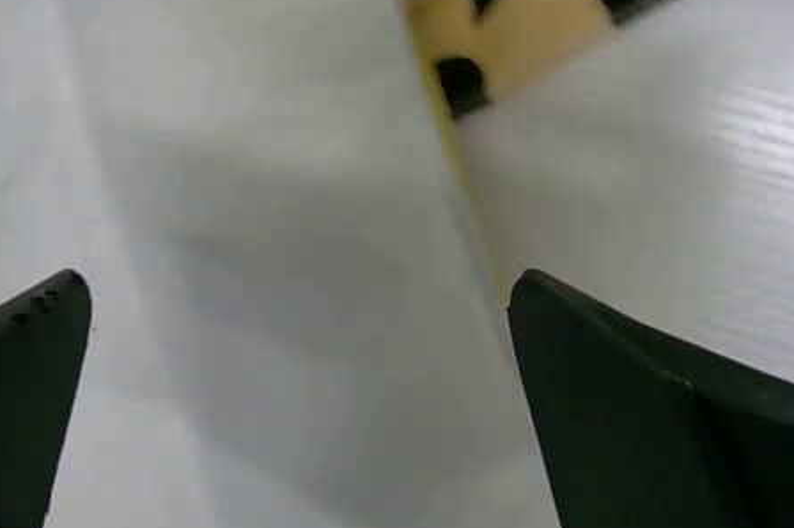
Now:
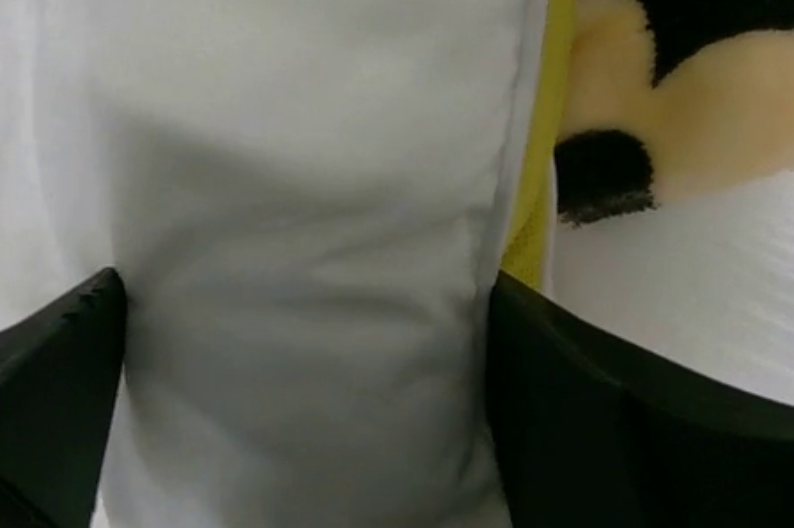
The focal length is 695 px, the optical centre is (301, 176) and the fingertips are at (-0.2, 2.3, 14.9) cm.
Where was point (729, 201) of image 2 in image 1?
[536, 90]
